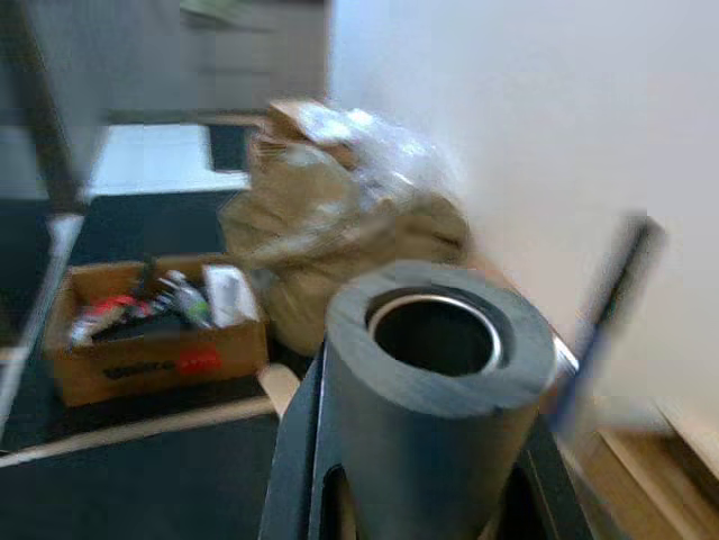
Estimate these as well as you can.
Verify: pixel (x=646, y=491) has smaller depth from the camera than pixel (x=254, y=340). yes
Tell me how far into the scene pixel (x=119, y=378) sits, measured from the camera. I'd say 1035mm.
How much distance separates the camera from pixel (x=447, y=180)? The depth is 1223mm.
